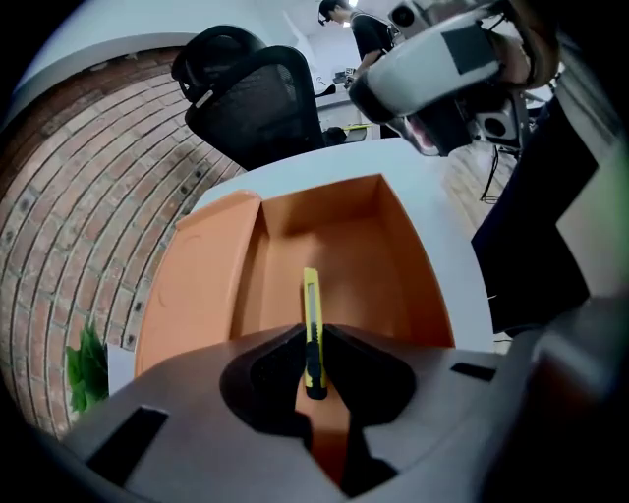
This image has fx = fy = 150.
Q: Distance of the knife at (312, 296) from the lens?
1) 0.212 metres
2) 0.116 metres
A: 2) 0.116 metres
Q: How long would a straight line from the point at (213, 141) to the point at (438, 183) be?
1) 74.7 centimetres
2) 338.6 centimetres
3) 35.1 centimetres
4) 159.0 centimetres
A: 1) 74.7 centimetres
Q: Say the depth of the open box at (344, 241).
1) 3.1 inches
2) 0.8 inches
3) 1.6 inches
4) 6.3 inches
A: 4) 6.3 inches
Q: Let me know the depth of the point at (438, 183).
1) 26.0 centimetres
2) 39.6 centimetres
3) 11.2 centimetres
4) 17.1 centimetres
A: 4) 17.1 centimetres
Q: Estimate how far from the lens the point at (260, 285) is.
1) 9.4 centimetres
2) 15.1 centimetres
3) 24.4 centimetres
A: 2) 15.1 centimetres
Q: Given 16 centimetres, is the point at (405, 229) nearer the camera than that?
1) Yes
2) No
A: 1) Yes
